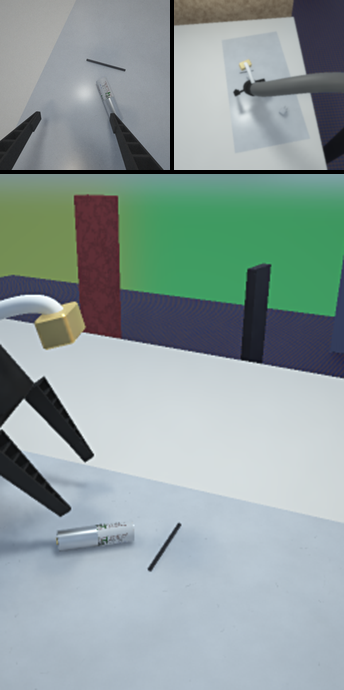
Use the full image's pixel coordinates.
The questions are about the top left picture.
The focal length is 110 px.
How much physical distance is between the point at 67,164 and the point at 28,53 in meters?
0.192

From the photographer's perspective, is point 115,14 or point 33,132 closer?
point 33,132

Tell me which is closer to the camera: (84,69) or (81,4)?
(84,69)

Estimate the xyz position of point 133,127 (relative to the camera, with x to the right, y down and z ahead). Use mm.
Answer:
(73, 63, 158)

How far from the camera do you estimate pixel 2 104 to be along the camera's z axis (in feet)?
0.564

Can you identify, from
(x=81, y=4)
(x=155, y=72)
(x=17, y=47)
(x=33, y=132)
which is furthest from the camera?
(x=81, y=4)

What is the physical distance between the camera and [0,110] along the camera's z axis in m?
0.170

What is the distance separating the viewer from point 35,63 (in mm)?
191

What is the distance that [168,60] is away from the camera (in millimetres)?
186

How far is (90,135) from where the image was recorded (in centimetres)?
15.6

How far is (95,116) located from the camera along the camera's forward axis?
164 mm

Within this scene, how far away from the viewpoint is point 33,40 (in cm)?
20.4

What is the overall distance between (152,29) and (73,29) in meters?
0.152

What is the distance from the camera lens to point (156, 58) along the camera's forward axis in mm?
188

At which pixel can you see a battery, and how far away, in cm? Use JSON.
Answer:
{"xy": [108, 97], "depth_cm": 15.2}

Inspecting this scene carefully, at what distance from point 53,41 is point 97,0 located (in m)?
0.133

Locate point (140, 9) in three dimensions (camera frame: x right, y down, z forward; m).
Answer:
(0.115, -0.155, 0.218)

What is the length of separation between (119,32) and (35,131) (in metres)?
0.225
